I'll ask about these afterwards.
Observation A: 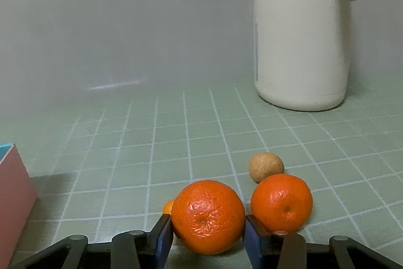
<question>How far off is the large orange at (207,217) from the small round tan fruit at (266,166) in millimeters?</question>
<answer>87 mm or so.</answer>
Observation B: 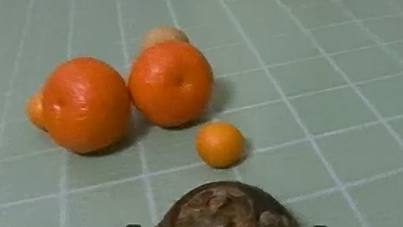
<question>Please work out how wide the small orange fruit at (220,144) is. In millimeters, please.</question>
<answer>Looks like 22 mm.</answer>
